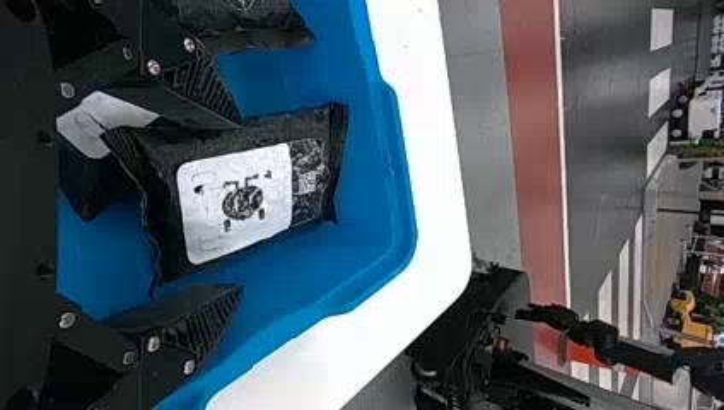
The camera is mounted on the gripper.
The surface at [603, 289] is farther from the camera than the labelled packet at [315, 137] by 3630 mm.
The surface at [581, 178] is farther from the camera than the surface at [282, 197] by 2886 mm.
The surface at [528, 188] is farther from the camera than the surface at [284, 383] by 2085 mm.
